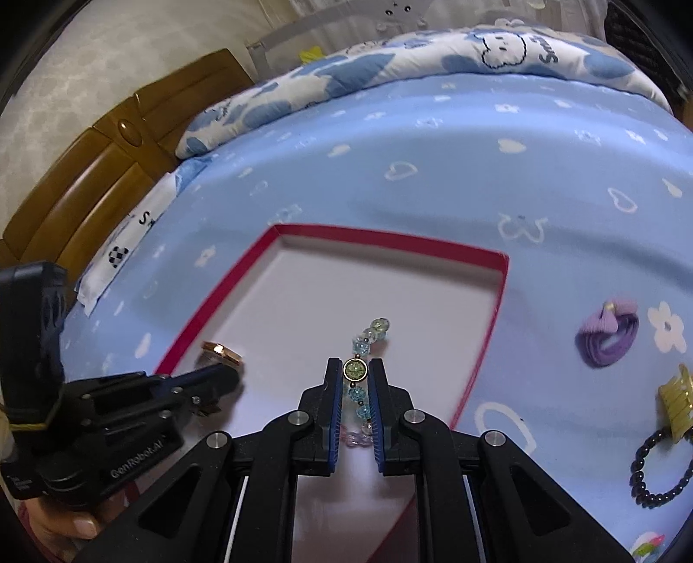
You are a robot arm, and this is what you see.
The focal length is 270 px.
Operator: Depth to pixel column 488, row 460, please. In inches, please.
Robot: Around 2.1 in.
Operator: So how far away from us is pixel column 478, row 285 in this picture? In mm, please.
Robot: The camera is 156 mm from pixel column 478, row 285.
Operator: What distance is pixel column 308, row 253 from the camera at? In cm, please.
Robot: Its depth is about 24.1 cm.
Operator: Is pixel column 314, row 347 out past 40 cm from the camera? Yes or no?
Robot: No
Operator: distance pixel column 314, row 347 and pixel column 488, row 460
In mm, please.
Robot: roughly 138 mm
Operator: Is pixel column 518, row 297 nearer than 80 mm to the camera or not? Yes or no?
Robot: No
